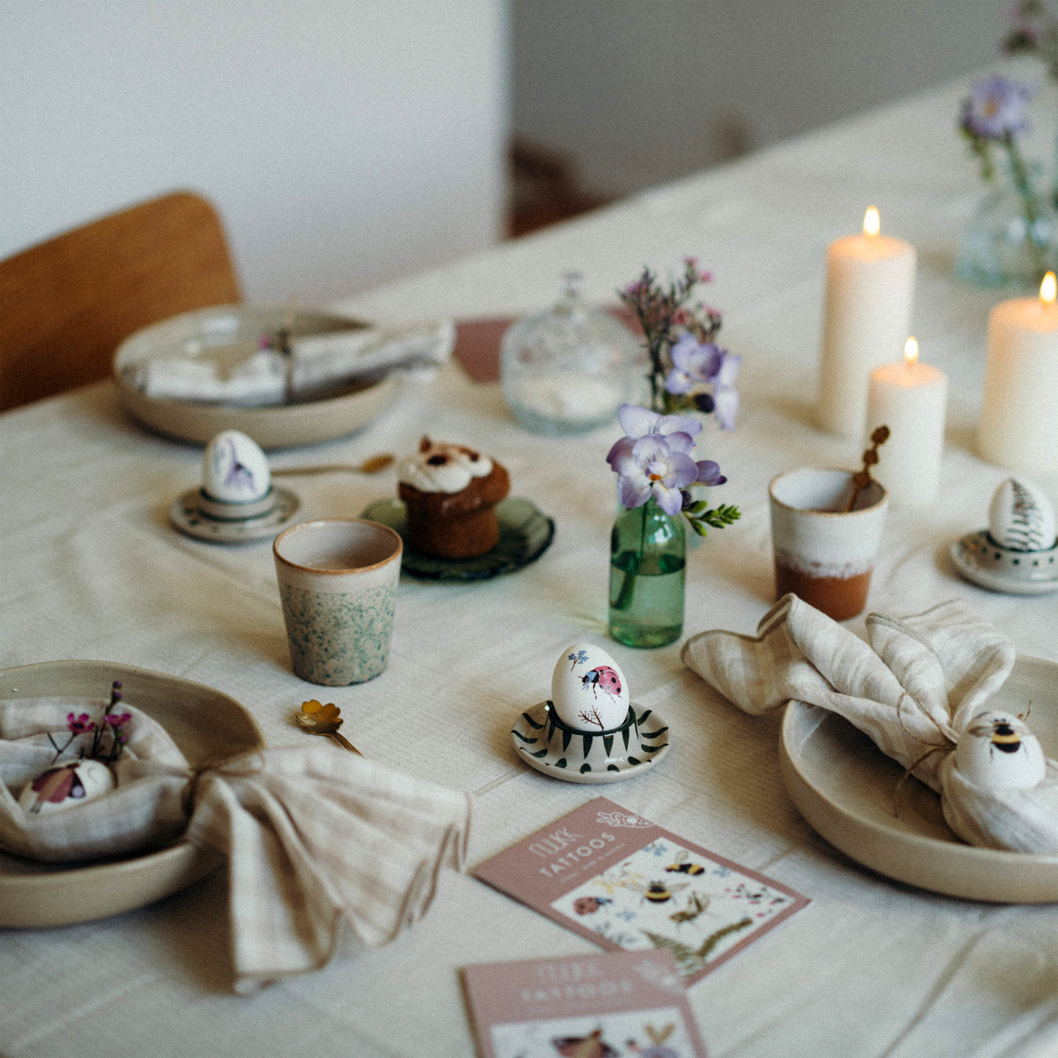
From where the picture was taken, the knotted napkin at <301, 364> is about 1.43 m away.
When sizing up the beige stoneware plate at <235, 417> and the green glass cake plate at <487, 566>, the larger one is the beige stoneware plate.
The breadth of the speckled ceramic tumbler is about 0.07 m.
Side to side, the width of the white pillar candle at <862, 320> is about 0.06 m.
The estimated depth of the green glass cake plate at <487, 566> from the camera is 1.21 m.
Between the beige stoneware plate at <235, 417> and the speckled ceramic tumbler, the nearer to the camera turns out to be the speckled ceramic tumbler.
